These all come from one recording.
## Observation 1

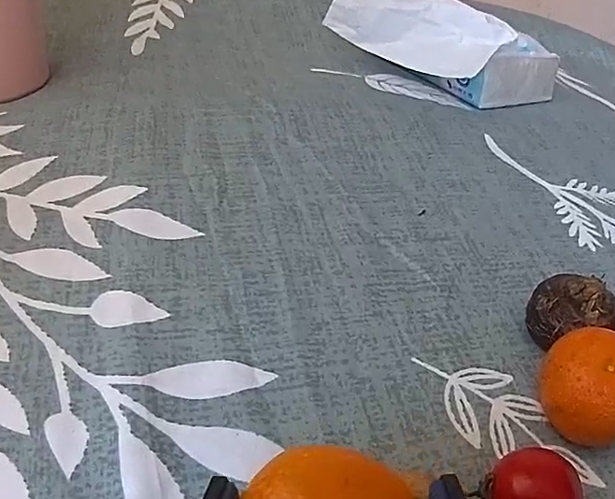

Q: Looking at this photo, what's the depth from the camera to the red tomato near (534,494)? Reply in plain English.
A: About 133 millimeters.
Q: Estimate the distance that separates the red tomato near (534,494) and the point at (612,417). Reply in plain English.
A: Somewhere around 44 millimeters.
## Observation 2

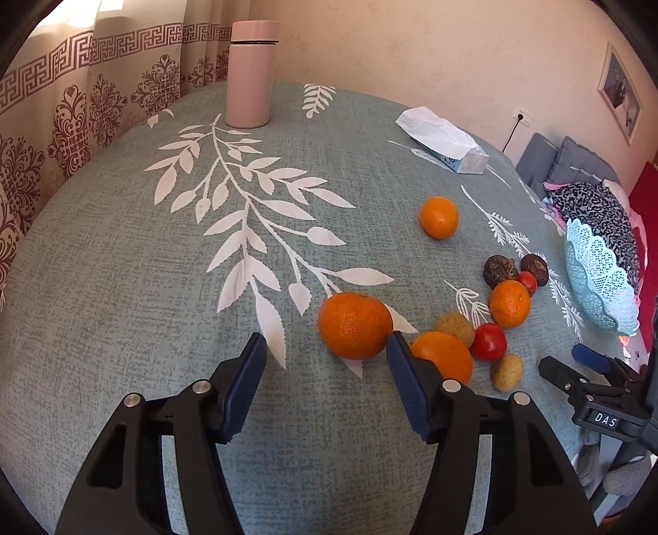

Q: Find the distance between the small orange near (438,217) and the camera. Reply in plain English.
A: Approximately 205 millimeters.
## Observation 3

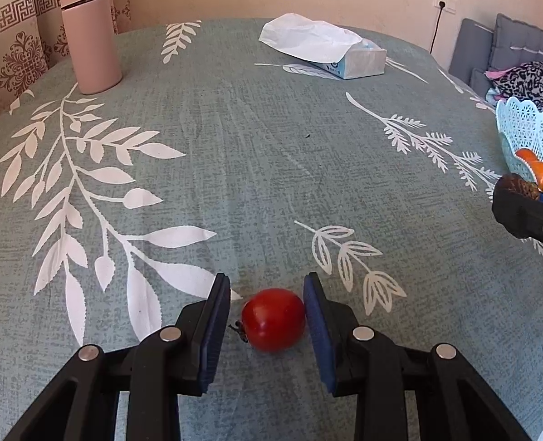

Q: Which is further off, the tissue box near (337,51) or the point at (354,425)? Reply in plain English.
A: I think the tissue box near (337,51).
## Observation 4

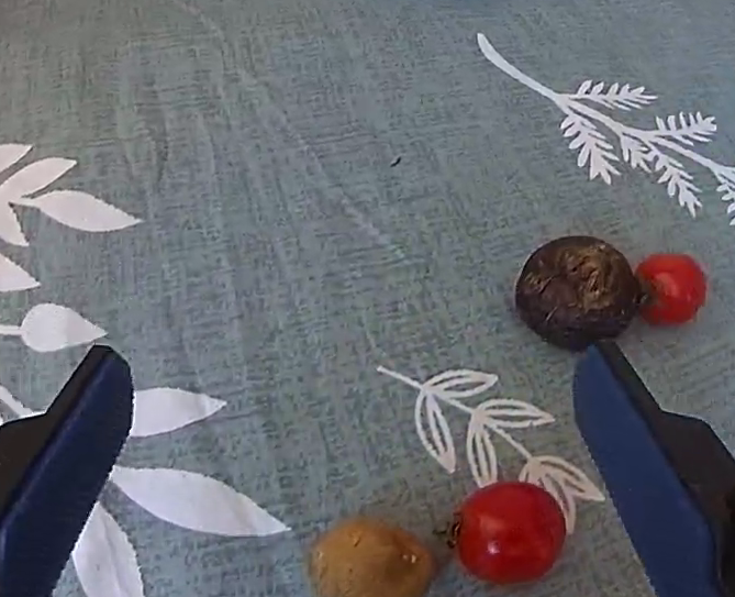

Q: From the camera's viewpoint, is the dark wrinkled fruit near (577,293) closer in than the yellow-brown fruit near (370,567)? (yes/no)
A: no
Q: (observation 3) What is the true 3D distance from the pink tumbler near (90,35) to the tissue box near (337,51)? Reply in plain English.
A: roughly 301 millimeters
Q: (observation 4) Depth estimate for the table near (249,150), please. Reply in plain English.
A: The depth is 263 millimeters.
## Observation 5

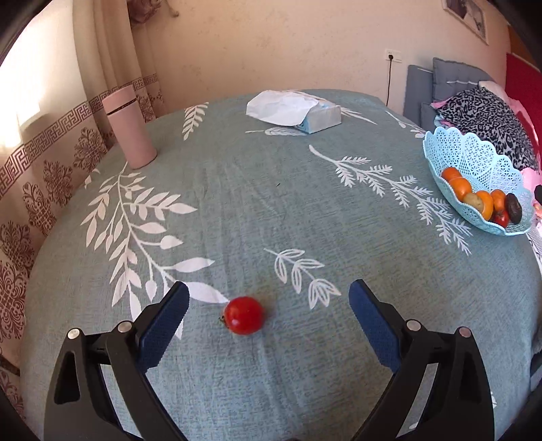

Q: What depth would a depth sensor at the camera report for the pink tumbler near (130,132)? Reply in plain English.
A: 290 millimeters.
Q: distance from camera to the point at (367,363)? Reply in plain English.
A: About 112 millimeters from the camera.
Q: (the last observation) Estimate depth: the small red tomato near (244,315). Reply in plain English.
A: 133 millimeters or so.
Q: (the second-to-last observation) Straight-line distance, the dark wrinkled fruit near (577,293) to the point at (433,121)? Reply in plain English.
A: It's about 112 millimeters.
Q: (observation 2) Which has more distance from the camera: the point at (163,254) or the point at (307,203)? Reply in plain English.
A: The point at (307,203), I'd say.
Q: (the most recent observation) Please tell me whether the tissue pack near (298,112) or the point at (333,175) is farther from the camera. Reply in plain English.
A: I think the tissue pack near (298,112).
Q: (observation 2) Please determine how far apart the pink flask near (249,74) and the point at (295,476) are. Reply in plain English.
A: Just about 387 millimeters.
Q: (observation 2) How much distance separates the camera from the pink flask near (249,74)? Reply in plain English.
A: 241 millimeters, roughly.
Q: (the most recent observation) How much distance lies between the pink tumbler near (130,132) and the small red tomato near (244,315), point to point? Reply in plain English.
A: They're about 361 millimeters apart.
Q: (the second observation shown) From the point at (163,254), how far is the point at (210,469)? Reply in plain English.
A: It comes to 152 millimeters.
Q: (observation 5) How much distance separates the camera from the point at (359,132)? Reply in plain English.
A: Maybe 340 millimeters.
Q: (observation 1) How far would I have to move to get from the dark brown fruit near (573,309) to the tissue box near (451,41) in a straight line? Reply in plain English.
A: Around 229 millimeters.
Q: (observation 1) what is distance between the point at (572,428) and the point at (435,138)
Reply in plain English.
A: It's about 205 millimeters.
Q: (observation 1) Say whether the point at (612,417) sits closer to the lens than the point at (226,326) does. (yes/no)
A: yes
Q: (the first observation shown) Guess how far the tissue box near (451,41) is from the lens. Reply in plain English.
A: Close to 360 millimeters.
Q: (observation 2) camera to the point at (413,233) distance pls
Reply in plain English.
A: The camera is 221 millimeters from the point at (413,233).
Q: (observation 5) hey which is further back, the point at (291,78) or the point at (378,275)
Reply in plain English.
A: The point at (291,78) is more distant.
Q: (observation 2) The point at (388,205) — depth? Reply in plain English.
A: Roughly 240 millimeters.
